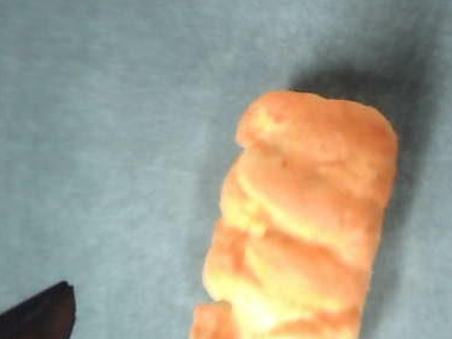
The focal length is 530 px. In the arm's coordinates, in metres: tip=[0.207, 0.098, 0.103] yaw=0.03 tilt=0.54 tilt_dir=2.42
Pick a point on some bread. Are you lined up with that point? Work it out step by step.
Bread: pixel (295, 250)
Where the gripper would land: (322, 268)
Gap right in the picture: about -0.009 m
Gap up in the picture: about 0.005 m
Picture right, in the arm's axes = (cos(yaw), sin(yaw)) = (cos(0.03), sin(0.03)) = (1.000, 0.030)
Picture up, in the arm's axes = (-sin(yaw), cos(yaw)) = (-0.030, 1.000)
Move = gap right * picture right + gap up * picture up = -0.009 * (1.000, 0.030) + 0.005 * (-0.030, 1.000) = (-0.009, 0.005) m
Target = tip + move = (0.207, 0.098) + (-0.009, 0.005) = (0.198, 0.103) m
Distance to move = sqrt((-0.009)^2 + 0.005^2) = 0.010 m
Lined up (within 0.02 m)? 0.010 < 0.02, so yes
